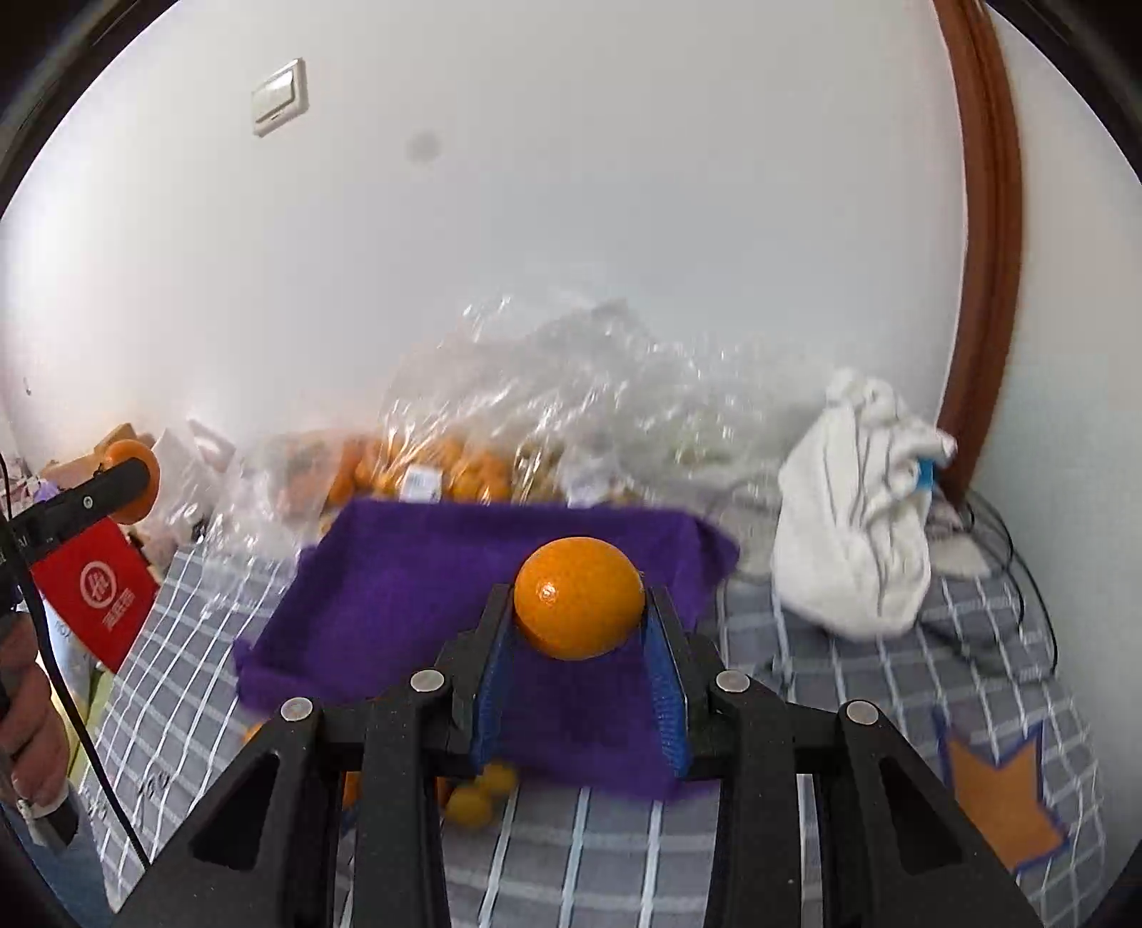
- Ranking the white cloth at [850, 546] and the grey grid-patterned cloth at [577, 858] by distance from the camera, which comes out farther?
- the white cloth
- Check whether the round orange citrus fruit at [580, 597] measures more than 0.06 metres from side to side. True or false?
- false
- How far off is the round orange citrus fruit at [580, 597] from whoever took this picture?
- 0.102 metres
